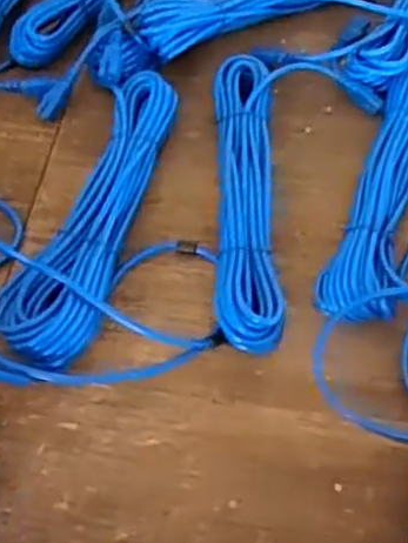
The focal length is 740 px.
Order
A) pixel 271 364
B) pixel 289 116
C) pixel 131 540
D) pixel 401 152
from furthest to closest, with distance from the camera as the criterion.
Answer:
1. pixel 289 116
2. pixel 401 152
3. pixel 271 364
4. pixel 131 540

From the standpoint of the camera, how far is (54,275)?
691 mm

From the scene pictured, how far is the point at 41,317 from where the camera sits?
26.79 inches

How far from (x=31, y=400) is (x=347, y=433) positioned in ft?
0.92

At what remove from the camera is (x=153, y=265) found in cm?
74.7

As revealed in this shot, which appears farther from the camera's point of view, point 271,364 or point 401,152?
point 401,152

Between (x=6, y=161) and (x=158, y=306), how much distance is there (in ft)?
0.81

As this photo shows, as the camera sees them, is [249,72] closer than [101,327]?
No

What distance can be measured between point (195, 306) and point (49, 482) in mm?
207

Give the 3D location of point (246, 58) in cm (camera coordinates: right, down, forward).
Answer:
(4.9, -24.9, 84.8)

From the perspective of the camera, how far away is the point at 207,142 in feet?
2.73

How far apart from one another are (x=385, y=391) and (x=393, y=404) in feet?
0.06

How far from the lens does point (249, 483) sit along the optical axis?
64.6 cm

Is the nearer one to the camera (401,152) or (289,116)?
(401,152)

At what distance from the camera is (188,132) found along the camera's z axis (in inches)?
33.15

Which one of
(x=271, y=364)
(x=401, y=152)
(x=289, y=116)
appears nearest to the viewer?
(x=271, y=364)

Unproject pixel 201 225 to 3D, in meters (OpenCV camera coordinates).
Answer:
(-0.002, -0.049, 0.780)

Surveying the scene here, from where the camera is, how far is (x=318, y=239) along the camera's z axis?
0.78 m

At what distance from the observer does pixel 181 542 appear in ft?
2.04

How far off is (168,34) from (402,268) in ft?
1.24

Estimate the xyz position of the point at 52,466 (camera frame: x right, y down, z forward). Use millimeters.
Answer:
(-127, 162, 648)

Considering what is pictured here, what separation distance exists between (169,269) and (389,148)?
0.27 meters

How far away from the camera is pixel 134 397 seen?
0.68 m
